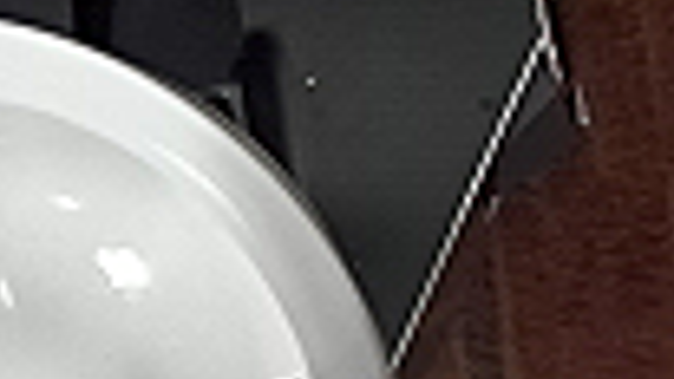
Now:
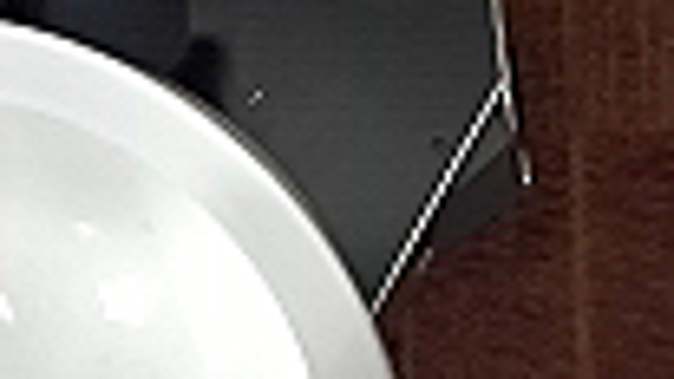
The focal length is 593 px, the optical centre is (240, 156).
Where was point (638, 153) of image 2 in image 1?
out of view
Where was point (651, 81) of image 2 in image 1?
out of view
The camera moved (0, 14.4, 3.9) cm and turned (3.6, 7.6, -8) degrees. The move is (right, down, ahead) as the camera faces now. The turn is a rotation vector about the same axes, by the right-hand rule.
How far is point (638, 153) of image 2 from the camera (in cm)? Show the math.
Same point in image 1: out of view, so can't triangulate
Depth by eye ≈ 61.5 cm
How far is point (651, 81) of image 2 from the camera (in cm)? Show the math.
Same point in image 1: out of view, so can't triangulate
Depth by eye ≈ 61.4 cm
